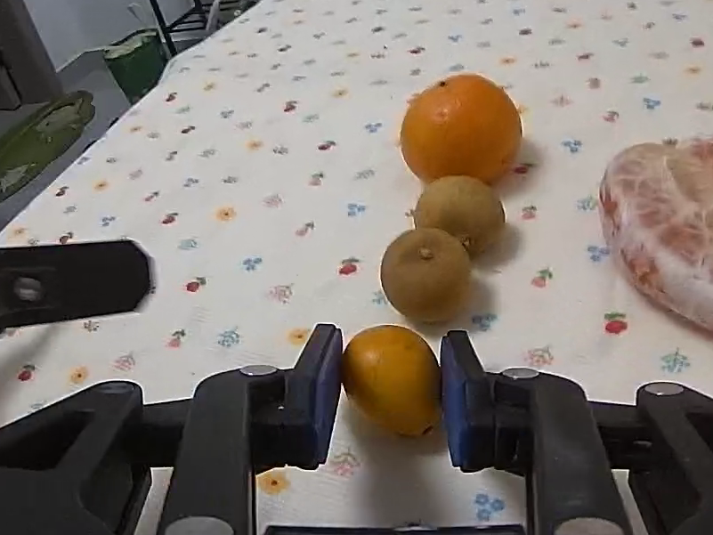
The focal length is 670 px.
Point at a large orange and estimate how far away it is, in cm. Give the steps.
Location: (459, 128)
Edges: (401, 127), (523, 131)
Size in pixels = √((523 − 401)² + (131 − 127)²) = 122 px
True size ≈ 4.2 cm
Depth = focal length × true size / size in pixels = 670 × 4.2 / 122 = 23.1 cm
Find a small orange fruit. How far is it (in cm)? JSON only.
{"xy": [392, 380], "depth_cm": 12.6}
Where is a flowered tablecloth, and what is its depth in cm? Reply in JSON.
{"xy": [600, 15], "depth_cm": 33.4}
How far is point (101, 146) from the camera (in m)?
0.338
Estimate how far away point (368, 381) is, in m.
0.127
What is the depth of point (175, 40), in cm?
214.2
